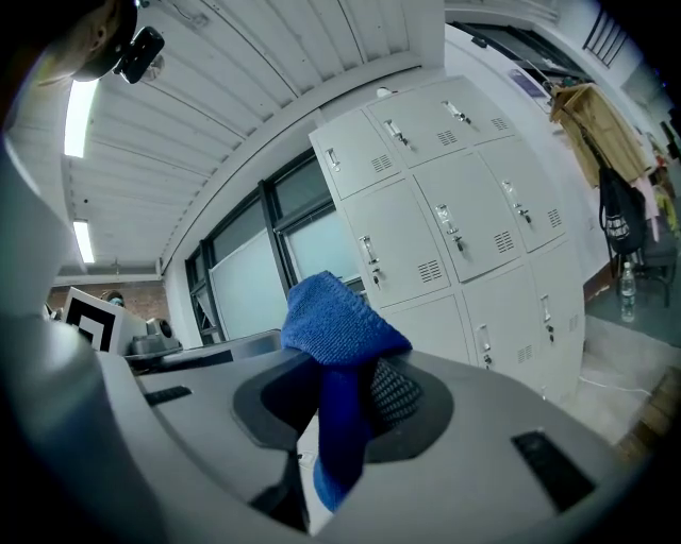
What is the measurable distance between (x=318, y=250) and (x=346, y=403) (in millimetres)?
1526

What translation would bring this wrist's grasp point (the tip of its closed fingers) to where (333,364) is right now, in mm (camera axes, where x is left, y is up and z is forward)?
(-2, 2, -31)

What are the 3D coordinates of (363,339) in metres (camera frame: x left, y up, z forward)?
(-0.010, -0.037, 0.076)

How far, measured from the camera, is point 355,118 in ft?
1.966

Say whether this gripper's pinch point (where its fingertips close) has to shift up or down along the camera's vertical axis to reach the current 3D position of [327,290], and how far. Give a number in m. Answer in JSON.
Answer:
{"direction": "up", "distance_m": 0.038}

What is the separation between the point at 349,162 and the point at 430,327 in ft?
2.411

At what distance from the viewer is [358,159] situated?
0.602 metres

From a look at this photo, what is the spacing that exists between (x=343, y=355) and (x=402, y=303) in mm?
532

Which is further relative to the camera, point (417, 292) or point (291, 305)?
point (417, 292)

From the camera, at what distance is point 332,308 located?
90 mm

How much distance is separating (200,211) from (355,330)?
110.54 inches

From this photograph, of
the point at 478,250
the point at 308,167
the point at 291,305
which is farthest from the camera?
the point at 308,167

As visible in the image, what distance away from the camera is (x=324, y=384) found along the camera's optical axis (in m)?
0.075

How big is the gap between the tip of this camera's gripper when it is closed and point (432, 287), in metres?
0.519

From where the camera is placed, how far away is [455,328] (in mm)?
485

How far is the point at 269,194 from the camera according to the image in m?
1.770

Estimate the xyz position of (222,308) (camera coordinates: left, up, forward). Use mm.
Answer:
(1909, -666, 2169)

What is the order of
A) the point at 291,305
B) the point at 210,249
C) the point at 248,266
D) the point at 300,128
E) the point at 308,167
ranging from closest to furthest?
the point at 291,305 → the point at 300,128 → the point at 308,167 → the point at 248,266 → the point at 210,249

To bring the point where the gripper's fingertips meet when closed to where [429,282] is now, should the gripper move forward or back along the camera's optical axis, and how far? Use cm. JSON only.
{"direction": "forward", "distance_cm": 41.3}

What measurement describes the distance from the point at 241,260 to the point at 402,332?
215.3 cm

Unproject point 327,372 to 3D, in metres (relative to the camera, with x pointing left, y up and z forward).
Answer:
(0.008, -0.056, 0.076)

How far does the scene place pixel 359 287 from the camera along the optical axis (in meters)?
1.387

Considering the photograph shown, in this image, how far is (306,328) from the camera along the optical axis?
0.287 feet

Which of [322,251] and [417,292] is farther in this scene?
[322,251]

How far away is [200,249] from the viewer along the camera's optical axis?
2.280 metres

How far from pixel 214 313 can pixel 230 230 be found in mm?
1379

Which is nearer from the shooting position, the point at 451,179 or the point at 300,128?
the point at 451,179
